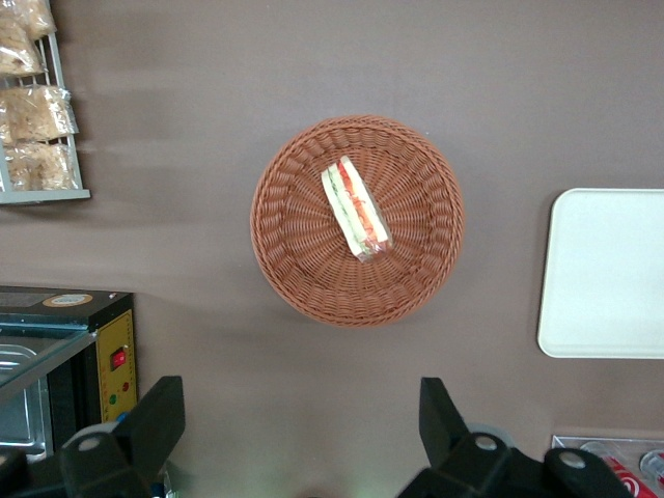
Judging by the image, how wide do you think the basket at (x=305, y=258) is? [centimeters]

28.9

